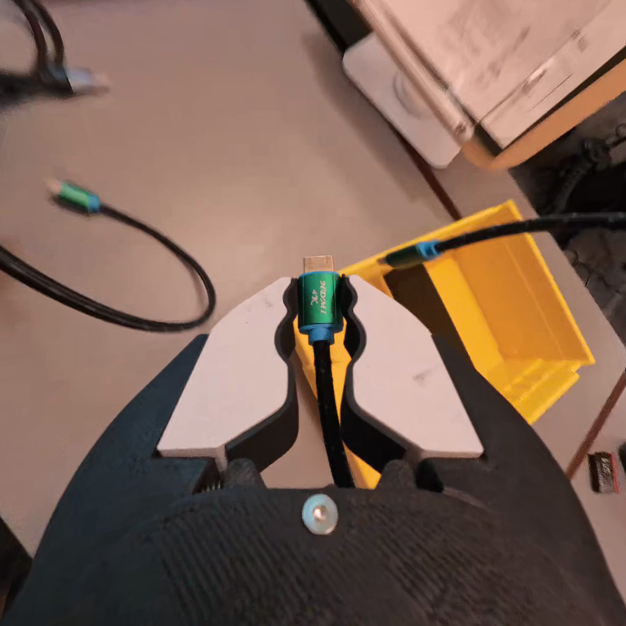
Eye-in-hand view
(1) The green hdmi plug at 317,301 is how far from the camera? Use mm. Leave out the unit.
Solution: 130
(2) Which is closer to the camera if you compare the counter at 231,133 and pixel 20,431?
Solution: pixel 20,431
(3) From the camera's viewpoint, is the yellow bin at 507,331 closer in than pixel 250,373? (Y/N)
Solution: N
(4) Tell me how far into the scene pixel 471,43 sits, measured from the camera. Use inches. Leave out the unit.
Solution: 12.3
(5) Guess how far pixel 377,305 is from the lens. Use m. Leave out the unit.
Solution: 0.107
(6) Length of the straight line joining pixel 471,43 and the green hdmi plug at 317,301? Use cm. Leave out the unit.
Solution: 37.8
